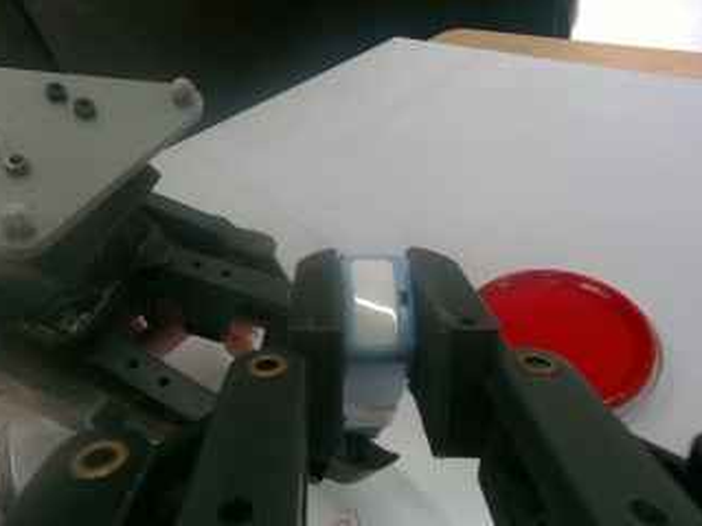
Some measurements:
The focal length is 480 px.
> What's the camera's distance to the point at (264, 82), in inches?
45.9
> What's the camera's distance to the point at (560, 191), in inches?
11.6
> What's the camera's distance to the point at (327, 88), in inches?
19.5
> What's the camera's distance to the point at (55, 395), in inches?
4.6
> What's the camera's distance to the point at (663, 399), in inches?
7.3
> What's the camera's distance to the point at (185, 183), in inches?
15.9
